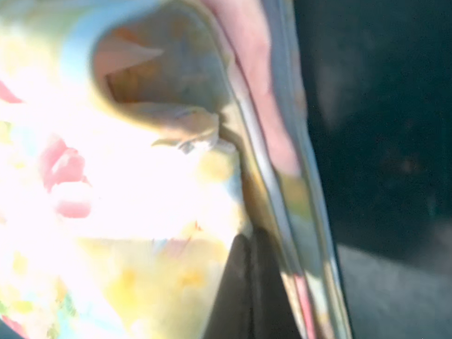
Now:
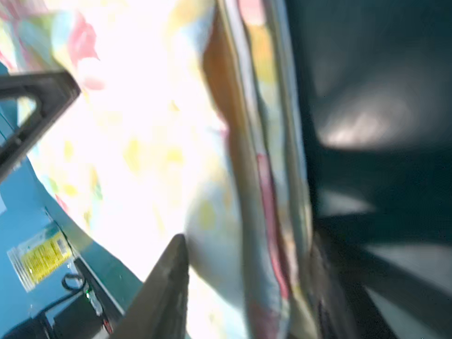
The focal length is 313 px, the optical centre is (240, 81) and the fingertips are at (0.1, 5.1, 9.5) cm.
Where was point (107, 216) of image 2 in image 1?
[83, 336]
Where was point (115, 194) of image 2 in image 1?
[96, 315]
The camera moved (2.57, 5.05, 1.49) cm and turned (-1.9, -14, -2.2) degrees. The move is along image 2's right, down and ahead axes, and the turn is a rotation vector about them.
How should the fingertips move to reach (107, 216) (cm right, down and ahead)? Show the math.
Match in image 1: (83, 336)
Lens distortion: small, but non-square pixels can throw off triangulation
Depth by eye ≈ 17.9 cm
Right of the camera ≈ -7.6 cm
Down from the camera ≈ 7.2 cm
From the fingertips = (right, down, depth) − fingertips = (-7.6, 7.2, 17.9) − (0.1, 5.1, 9.5) = (-7.7, 2.1, 8.4) cm
Is that point where the fingertips would close? no
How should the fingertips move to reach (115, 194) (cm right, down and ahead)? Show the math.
Match in image 1: (96, 315)
Lens distortion: small, but non-square pixels can throw off triangulation
Depth by eye ≈ 16.2 cm
Right of the camera ≈ -6.5 cm
Down from the camera ≈ 5.5 cm
From the fingertips = (right, down, depth) − fingertips = (-6.5, 5.5, 16.2) − (0.1, 5.1, 9.5) = (-6.6, 0.4, 6.7) cm
Is that point where the fingertips would close? no
